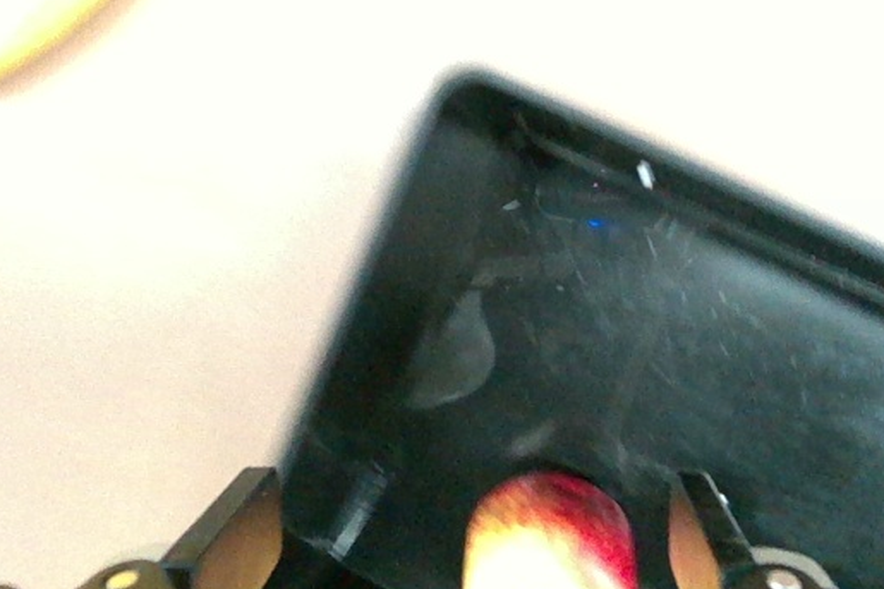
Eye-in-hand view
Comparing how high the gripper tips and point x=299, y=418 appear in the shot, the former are lower.
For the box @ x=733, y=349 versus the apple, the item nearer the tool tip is the apple.
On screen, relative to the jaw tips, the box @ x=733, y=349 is higher.
